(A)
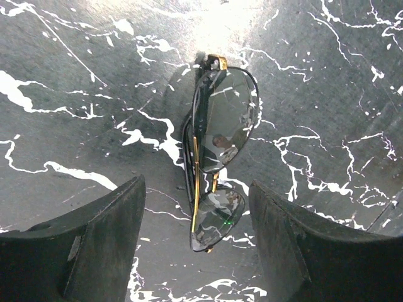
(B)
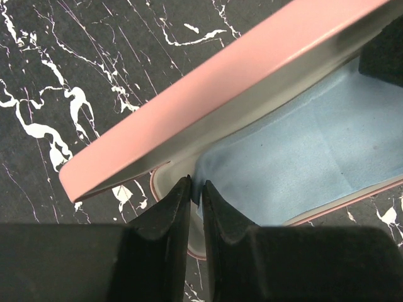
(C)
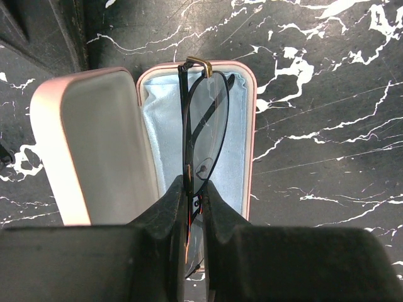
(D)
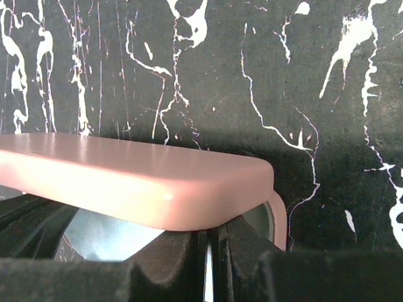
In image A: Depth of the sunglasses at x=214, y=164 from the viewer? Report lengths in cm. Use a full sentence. Measured from the camera, the sunglasses at x=214, y=164 is 14.8 cm away.
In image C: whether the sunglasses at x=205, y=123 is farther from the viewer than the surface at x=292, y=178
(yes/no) no
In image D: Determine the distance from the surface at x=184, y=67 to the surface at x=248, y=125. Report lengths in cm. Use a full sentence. The estimated distance from the surface at x=248, y=125 to the surface at x=184, y=67 is 4.9 cm.
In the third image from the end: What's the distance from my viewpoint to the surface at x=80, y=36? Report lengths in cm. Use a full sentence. Along the camera's viewing axis, the surface at x=80, y=36 is 17.6 cm out.
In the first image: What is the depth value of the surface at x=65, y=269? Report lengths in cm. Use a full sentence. The surface at x=65, y=269 is at a depth of 6.3 cm.
